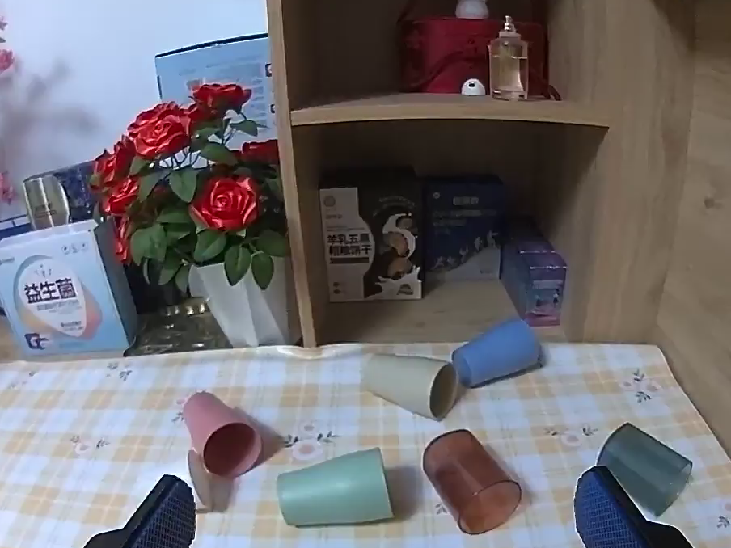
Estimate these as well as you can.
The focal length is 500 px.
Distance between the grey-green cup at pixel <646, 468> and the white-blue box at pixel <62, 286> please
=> about 92.9 cm
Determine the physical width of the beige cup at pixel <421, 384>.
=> about 6.4 cm
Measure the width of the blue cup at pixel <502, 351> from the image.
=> about 6.5 cm
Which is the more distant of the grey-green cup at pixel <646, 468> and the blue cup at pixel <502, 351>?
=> the blue cup
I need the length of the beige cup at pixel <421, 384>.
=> about 12.3 cm
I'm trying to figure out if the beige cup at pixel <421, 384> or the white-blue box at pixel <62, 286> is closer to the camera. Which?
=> the beige cup
